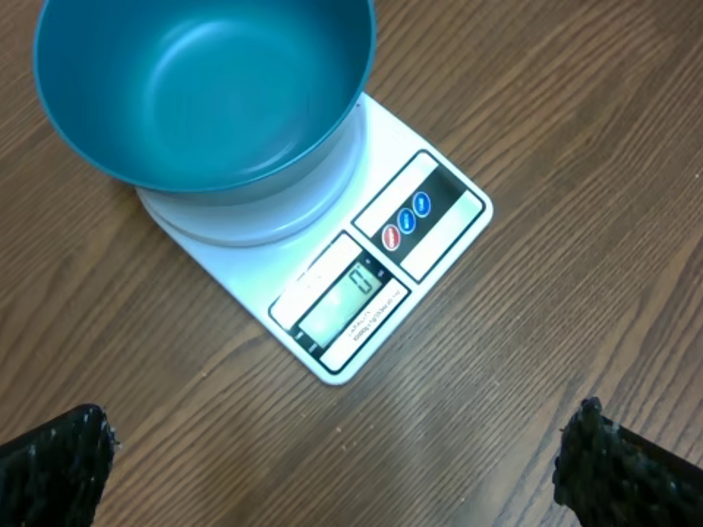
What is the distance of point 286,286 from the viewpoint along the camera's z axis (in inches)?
10.91

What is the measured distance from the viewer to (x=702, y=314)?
0.29m

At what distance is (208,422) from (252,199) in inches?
5.28

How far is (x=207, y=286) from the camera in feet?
0.98

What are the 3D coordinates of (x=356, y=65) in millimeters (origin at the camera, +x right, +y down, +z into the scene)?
(3, -102, 245)

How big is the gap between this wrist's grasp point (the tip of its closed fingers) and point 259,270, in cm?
19.3

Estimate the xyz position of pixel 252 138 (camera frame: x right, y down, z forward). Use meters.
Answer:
(-0.059, -0.075, 0.283)

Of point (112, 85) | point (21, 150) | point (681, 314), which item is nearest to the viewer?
point (112, 85)

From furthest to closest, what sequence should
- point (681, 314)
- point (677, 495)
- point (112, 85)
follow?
1. point (681, 314)
2. point (112, 85)
3. point (677, 495)

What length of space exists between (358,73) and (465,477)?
22.8 centimetres

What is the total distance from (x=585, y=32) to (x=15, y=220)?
1.374 ft

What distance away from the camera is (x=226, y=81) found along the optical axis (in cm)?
28.8

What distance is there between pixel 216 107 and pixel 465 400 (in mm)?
230

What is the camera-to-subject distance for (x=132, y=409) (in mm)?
281

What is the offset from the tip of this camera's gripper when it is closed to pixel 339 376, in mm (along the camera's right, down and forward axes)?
(-5, 31, 176)

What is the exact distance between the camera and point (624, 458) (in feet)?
0.25

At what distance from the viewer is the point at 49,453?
0.247 feet

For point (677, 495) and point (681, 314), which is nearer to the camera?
point (677, 495)

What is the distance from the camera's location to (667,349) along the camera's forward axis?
28.9cm

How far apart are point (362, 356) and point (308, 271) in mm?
58

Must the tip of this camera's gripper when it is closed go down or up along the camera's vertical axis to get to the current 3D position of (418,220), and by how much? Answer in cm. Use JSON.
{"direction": "up", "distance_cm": 6.0}

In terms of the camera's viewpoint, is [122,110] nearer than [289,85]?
Yes

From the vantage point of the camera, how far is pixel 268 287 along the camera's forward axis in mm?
276

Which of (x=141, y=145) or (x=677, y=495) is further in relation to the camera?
(x=141, y=145)

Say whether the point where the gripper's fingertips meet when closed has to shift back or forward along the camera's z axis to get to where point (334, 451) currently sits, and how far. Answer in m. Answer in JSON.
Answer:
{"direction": "forward", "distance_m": 0.180}

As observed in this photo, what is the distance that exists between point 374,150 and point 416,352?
0.13 meters

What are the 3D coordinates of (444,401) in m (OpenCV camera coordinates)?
(0.055, 0.082, 0.282)
